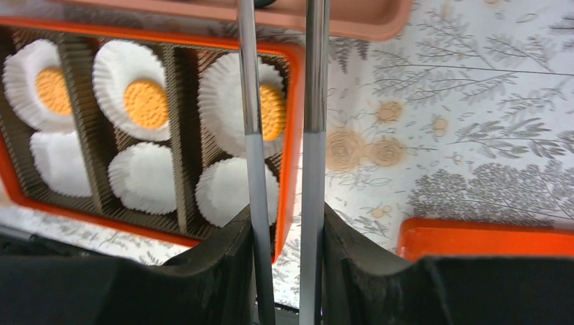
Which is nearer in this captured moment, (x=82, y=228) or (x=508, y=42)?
(x=508, y=42)

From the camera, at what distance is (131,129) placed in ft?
0.99

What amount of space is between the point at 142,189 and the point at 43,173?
12.7 centimetres

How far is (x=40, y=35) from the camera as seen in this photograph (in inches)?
11.24

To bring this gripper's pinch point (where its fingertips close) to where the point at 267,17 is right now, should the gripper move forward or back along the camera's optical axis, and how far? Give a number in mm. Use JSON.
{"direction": "forward", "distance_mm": 63}

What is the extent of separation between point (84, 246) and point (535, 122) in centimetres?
56.3

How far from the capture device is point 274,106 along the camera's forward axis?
24.1 centimetres

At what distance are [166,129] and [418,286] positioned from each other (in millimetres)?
306

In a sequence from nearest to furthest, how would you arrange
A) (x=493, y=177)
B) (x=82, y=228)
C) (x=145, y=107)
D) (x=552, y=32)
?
(x=552, y=32) < (x=493, y=177) < (x=145, y=107) < (x=82, y=228)

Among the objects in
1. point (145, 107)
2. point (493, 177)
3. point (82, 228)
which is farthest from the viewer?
point (82, 228)

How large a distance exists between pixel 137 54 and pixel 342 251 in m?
0.28

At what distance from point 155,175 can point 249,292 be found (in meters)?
0.28

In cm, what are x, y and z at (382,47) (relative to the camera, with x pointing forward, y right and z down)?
(23.7, 7.6, -9.7)

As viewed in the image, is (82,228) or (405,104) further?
(82,228)

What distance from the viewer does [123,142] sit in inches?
12.46

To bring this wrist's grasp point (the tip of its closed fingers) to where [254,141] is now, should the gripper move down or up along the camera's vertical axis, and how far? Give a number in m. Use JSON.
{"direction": "up", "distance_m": 0.027}

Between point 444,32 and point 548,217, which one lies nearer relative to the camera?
point 444,32

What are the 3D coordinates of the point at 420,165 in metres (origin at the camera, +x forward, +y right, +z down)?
(0.272, 0.121, 0.000)

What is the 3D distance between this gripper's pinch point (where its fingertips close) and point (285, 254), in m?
0.22

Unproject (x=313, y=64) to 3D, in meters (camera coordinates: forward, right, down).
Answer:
(0.096, 0.008, -0.033)

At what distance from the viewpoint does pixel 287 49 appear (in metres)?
0.20

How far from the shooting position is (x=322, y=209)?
0.339ft

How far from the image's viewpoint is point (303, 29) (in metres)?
0.21

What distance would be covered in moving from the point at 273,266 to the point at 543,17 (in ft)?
1.14

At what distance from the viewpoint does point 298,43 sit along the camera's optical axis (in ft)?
0.82

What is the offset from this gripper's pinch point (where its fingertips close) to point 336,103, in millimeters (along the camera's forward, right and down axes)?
(115, 43, -75)

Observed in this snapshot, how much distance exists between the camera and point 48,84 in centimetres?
30.3
